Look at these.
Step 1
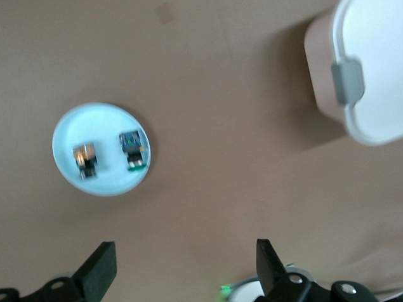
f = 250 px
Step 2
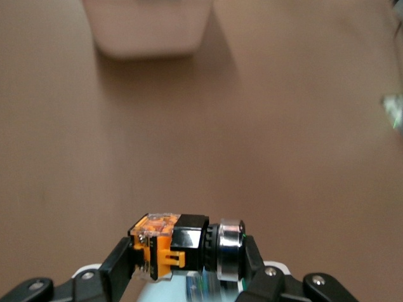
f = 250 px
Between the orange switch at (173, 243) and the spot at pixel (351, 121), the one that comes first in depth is the orange switch at (173, 243).
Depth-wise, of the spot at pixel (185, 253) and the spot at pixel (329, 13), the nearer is the spot at pixel (185, 253).
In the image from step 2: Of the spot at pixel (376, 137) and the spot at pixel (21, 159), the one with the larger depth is the spot at pixel (376, 137).
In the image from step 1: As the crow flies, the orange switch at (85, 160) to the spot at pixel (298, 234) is 20.6 in.
